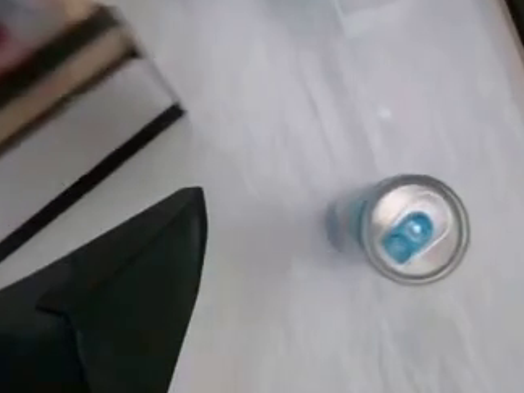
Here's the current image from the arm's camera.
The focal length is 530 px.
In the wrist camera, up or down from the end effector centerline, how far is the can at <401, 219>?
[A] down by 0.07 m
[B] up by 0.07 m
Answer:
A
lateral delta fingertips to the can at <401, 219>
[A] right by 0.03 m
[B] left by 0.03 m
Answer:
A
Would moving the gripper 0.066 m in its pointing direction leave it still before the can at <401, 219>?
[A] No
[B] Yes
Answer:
B
